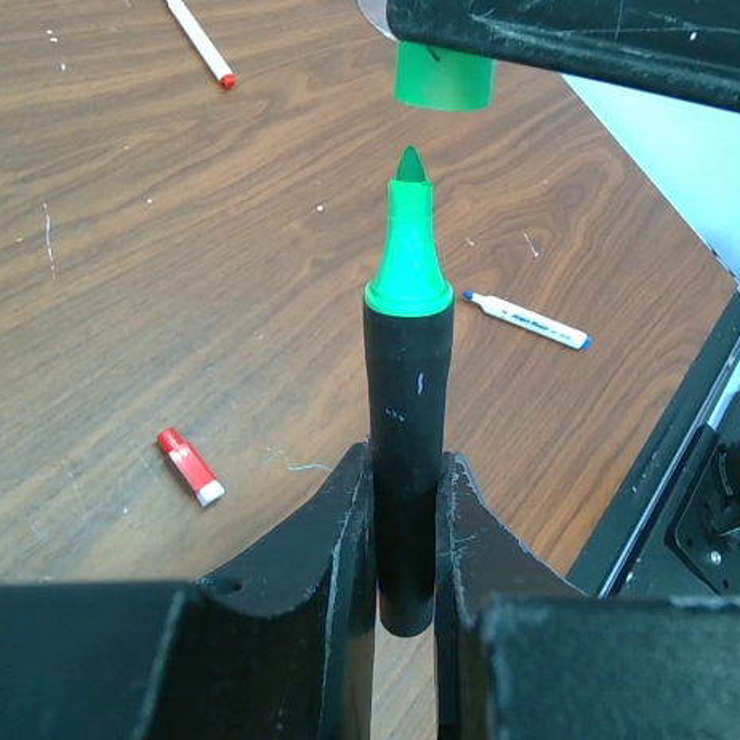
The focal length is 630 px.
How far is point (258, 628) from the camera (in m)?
0.042
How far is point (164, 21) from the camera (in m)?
0.416
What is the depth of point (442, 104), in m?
0.093
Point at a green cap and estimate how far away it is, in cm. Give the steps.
Position in the image: (436, 79)
Edge pixels: (396, 71), (491, 88)
Size in the image = √((491 − 396)² + (88 − 71)²) = 97 px
Physical size ≈ 1.4 cm
Depth = focal length × physical size / size in the image = 630 × 1.4 / 97 = 9.1 cm
